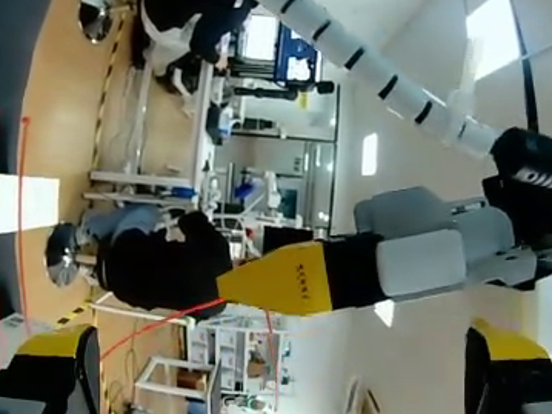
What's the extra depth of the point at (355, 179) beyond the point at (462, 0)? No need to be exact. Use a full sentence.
The front-to-back separation from the point at (462, 0) back to the point at (355, 179) is 324 centimeters.
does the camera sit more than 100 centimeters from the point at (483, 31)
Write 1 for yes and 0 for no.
1
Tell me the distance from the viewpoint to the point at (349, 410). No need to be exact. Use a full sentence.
Along the camera's viewing axis, the point at (349, 410) is 406 centimeters out.
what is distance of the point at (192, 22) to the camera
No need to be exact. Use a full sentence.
The distance between the lens and the point at (192, 22) is 151 centimeters.
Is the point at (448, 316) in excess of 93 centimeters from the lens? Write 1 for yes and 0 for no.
1
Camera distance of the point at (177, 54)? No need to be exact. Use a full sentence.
The camera is separated from the point at (177, 54) by 190 centimeters.
